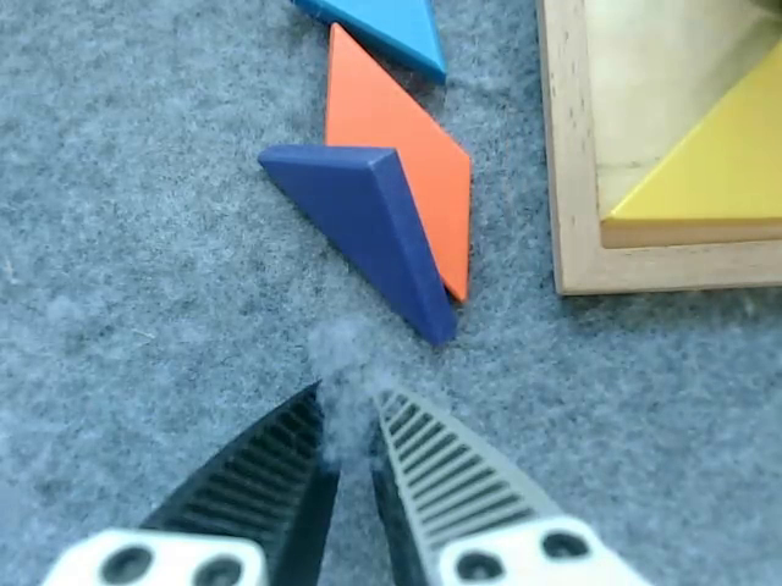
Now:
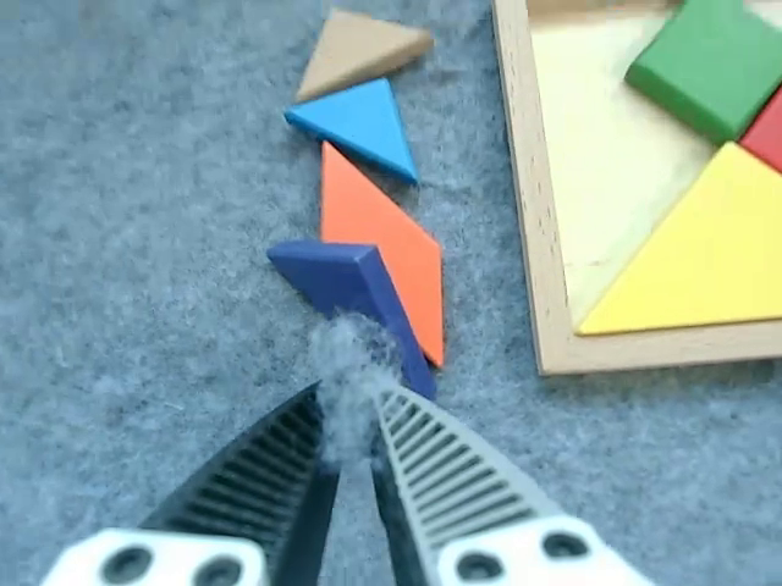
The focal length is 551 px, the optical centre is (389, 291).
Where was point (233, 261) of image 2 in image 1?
[218, 167]
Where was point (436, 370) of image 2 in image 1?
[457, 305]
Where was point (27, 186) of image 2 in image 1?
out of view
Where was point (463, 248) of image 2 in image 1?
[496, 162]
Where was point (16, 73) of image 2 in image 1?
out of view
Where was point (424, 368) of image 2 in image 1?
[444, 301]
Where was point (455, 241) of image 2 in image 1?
[486, 153]
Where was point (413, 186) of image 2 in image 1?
[439, 85]
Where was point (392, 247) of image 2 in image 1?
[413, 156]
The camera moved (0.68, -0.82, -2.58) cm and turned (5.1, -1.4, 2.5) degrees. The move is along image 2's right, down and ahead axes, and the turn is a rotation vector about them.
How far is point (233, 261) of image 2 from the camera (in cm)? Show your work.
Match in image 1: (218, 167)
Lens distortion: small
Corrected for the turn = (218, 167) rotated by (-5.1, 1.4, -2.5) degrees = (231, 225)
Parallax in y = 225 - 261 = -36 px
Pixels from centre = 225 - 291 = -66 px
Depth = (focal length · move down - pixels from centre · move ahead) / parallax = (551 · (-0.82) - (-66) · (-2.58)) / (-36) = (-451.82 - 170.28) / (-36) = -622.1 / (-36) = 17.3 cm
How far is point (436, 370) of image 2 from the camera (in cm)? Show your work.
Match in image 1: (457, 305)
Lens distortion: small
Corrected for the turn = (457, 305) rotated by (-5.1, 1.4, -2.5) degrees = (473, 351)
Parallax in x = 473 - 436 = 37 px
Pixels from centre = 473 - 389 = 84 px
Depth = (focal length · move right - pixels from centre · move ahead) / parallax = (551 · 0.68 - 84 · (-2.58)) / 37 = (374.68 - (-216.72)) / 37 = 591.4 / 37 = 16.0 cm
